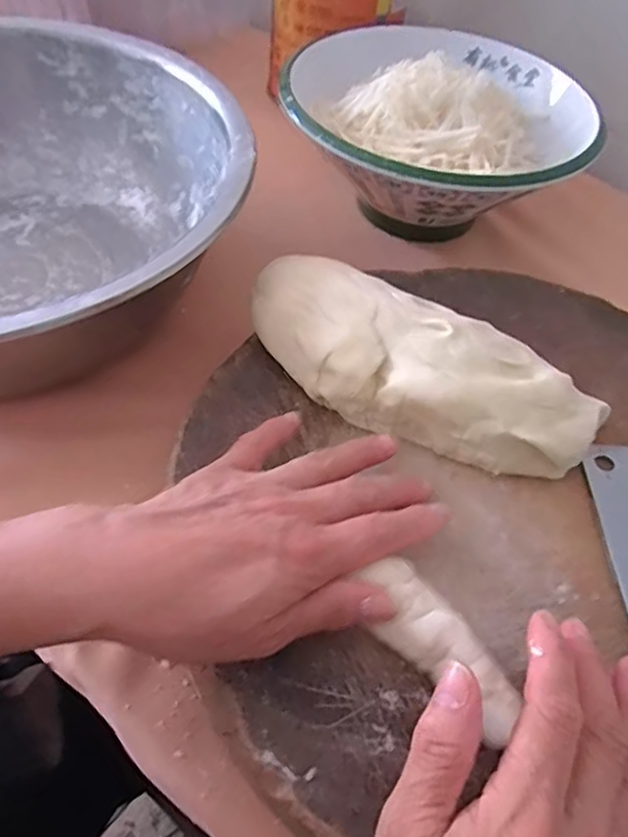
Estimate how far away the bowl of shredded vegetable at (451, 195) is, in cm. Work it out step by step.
Edge pixels: (286, 115), (601, 115)
Physical span ~ 24.8 cm
Span in pixels = 601 - 286 = 315 px
Focal length ~ 650 px
Depth = focal length * physical span / span in pixels = 650 * 24.8 / 315 = 51.2 cm
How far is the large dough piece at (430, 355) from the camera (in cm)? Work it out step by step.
Edge pixels: (251, 302), (591, 445)
Physical span ~ 19.9 cm
Span in pixels = sqrt((591 - 251)**2 + (445 - 302)**2) = 369 px
Depth = focal length * physical span / span in pixels = 650 * 19.9 / 369 = 35.1 cm
